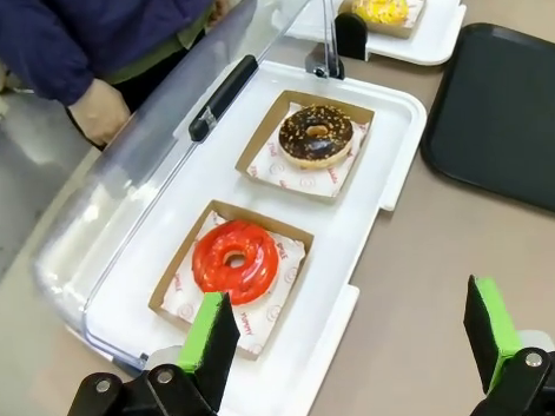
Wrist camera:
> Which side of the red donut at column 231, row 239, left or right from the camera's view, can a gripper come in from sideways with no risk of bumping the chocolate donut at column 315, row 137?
Left
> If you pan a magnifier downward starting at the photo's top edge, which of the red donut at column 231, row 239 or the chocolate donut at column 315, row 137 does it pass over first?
The chocolate donut
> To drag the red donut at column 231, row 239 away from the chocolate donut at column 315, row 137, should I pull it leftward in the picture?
Yes
